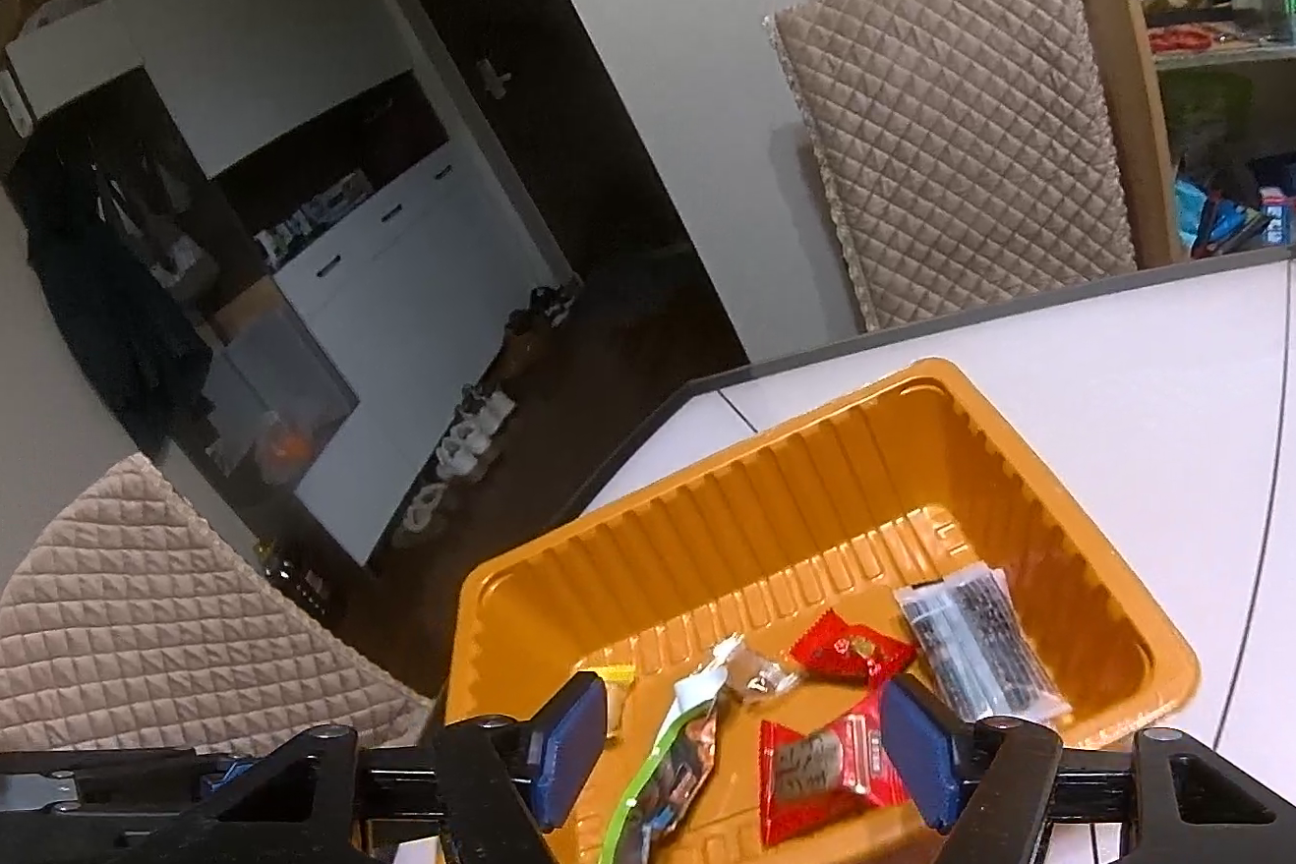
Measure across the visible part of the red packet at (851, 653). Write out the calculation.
Real size ≈ 2.5 cm
Opposite edges: (841, 679), (864, 625)
Apparent size = √((864 − 841)² + (679 − 625)²) = 59 px
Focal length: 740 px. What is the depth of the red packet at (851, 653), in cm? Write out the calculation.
Distance = focal length × real size / apparent size = 740 × 2.5 / 59 = 31.4 cm
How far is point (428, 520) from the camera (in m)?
2.10
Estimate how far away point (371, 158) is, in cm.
222.0
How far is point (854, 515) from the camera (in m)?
0.37
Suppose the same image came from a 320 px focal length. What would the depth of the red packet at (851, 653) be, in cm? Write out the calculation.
Distance = focal length × real size / apparent size = 320 × 2.5 / 59 = 13.6 cm
